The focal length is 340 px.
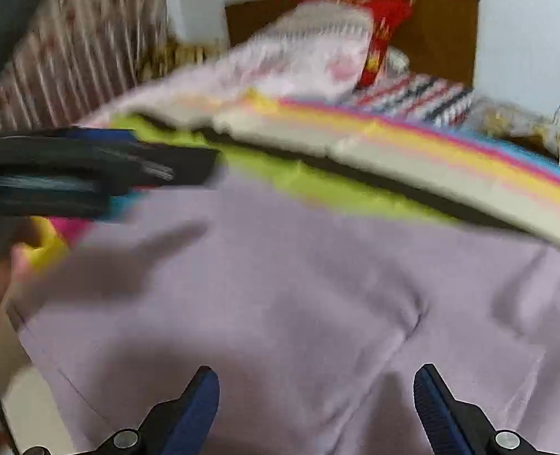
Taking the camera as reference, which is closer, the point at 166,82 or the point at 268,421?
the point at 268,421

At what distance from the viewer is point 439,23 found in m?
1.22

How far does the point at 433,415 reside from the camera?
3.12 inches

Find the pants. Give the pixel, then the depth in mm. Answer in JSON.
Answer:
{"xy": [315, 278], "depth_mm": 179}

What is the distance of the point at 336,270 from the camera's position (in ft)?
0.59

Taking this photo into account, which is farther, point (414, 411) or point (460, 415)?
point (414, 411)

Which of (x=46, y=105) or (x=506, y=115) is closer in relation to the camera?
(x=506, y=115)

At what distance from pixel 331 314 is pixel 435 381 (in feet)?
0.24

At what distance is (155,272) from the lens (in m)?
0.19

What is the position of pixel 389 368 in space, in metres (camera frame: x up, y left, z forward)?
(-0.059, -0.046, 0.132)

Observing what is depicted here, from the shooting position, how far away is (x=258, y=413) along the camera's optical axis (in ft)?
0.40

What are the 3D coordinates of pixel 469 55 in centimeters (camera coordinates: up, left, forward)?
(80.7, -79.3, 121.8)

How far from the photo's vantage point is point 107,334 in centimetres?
16.3

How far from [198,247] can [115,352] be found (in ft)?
0.26

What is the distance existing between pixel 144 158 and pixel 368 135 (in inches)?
13.35

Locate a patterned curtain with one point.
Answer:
(93, 0)

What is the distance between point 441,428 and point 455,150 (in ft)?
1.21

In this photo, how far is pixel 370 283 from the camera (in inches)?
6.72

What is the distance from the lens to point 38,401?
0.17 m
